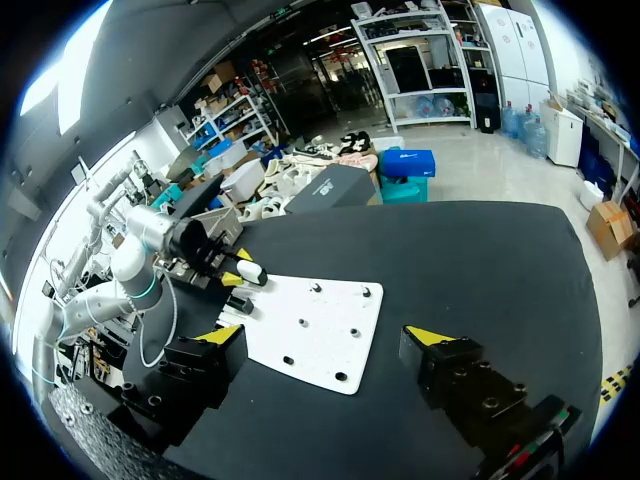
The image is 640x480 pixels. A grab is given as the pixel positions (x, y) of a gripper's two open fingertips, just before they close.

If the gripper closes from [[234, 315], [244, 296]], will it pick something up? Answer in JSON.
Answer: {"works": true}

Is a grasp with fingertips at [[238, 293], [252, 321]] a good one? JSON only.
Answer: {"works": true}

